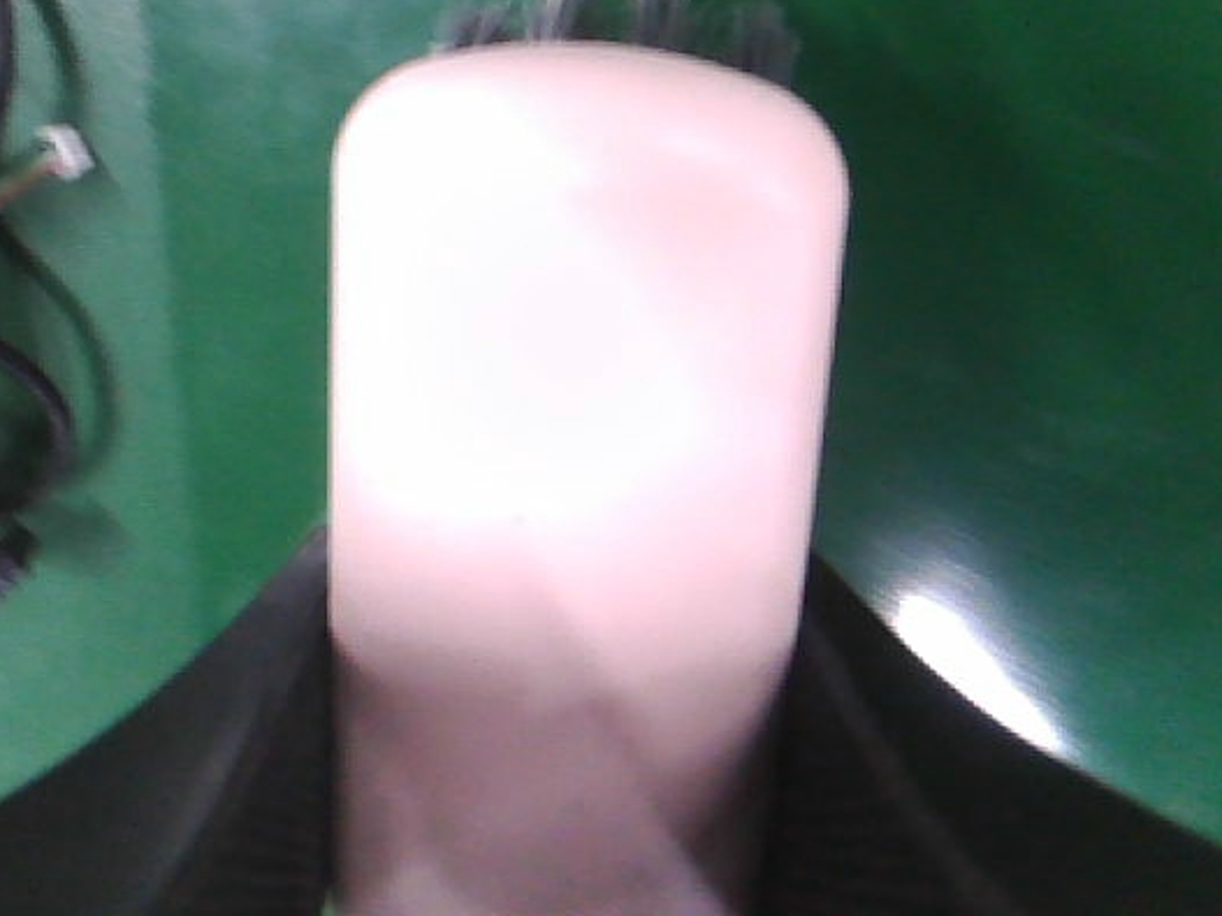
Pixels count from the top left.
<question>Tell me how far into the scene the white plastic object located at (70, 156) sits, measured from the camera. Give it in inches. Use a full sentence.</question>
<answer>The picture puts the white plastic object located at (70, 156) at a depth of 6.9 inches.</answer>
